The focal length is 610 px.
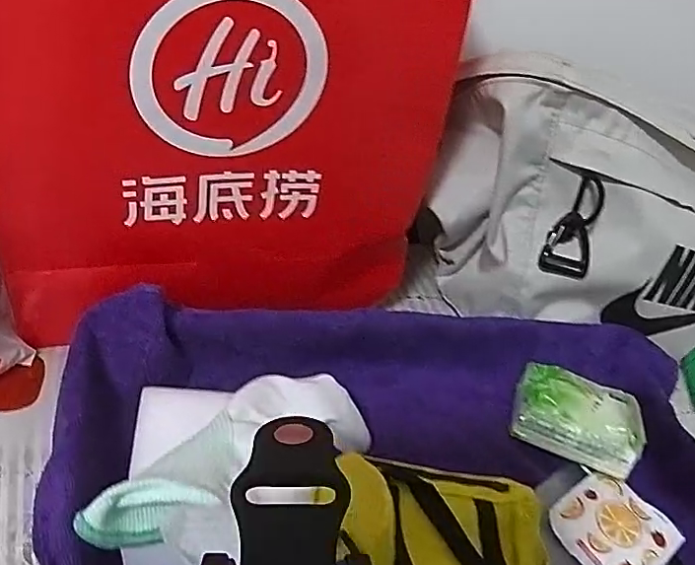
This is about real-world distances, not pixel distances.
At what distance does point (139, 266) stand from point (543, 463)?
0.782ft

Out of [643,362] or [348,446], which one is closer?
[348,446]

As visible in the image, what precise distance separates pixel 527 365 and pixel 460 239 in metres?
0.09

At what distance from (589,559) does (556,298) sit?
0.16 metres

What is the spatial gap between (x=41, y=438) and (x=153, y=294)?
0.09 metres

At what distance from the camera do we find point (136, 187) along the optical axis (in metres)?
0.27

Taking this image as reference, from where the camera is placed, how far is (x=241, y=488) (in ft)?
0.44

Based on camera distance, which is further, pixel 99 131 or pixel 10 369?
pixel 10 369

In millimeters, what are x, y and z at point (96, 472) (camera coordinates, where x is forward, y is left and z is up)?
(226, 104, -76)

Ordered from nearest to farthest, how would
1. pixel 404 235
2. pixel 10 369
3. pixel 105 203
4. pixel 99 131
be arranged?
pixel 99 131 → pixel 105 203 → pixel 10 369 → pixel 404 235

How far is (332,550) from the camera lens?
0.397 ft

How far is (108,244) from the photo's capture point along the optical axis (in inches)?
11.08

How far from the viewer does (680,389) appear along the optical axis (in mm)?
403

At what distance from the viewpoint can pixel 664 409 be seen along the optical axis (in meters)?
0.33

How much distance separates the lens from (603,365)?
14.26 inches

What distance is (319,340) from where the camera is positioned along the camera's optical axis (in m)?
0.31

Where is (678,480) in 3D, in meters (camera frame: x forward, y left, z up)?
(0.299, -0.194, -0.102)

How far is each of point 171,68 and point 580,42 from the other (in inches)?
13.68

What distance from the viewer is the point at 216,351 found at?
0.30 meters

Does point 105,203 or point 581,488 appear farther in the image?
point 581,488

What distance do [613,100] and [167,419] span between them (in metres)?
0.30

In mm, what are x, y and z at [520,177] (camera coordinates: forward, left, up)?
(347, -102, 65)

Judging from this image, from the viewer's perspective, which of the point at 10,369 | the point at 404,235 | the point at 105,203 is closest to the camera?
the point at 105,203
